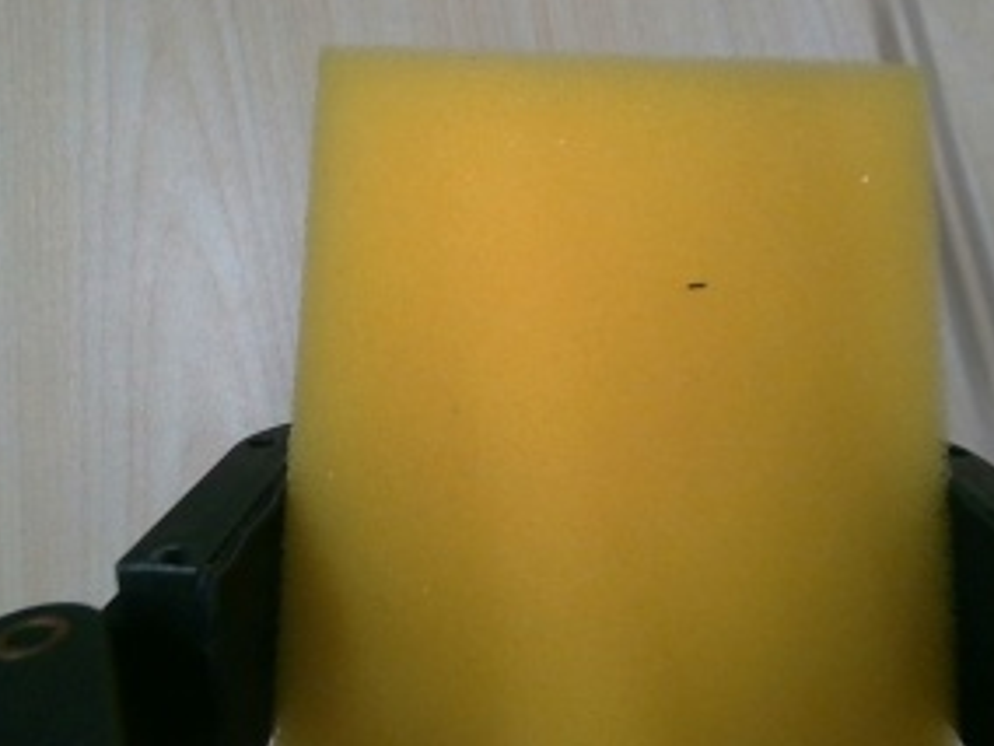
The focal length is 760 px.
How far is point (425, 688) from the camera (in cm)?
7.4
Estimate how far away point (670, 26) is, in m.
0.160
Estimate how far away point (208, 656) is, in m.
0.065
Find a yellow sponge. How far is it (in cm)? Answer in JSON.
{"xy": [617, 464], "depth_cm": 7.6}
